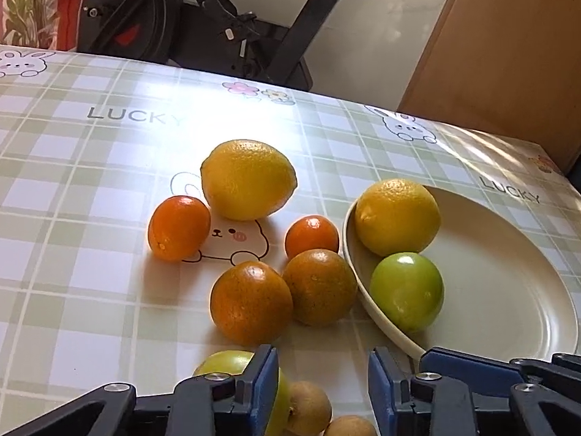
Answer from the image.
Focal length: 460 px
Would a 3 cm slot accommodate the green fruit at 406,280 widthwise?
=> No.
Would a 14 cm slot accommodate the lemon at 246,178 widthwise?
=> Yes.
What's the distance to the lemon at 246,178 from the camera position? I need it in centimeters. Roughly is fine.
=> 28 cm.
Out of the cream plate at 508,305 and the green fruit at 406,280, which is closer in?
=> The green fruit.
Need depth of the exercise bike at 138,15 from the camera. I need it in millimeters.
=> 1032 mm.
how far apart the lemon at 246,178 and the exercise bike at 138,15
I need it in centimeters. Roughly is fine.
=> 104 cm.
